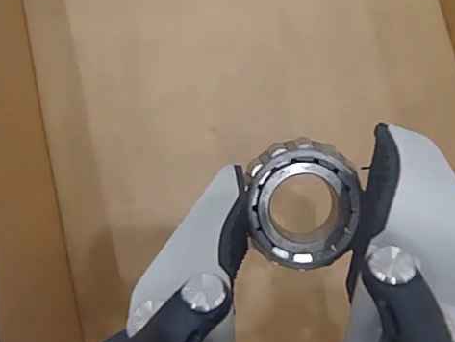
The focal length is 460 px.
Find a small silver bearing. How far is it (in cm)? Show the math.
Pixel: (303, 249)
Edges: (304, 139), (304, 268)
Size in pixels = 268 - 139 = 129 px
Real size: about 3.4 cm
Depth = focal length * real size / size in pixels = 460 * 3.4 / 129 = 12.1 cm
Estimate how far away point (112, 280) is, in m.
0.202
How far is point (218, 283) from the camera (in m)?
0.089
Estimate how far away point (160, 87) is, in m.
0.212
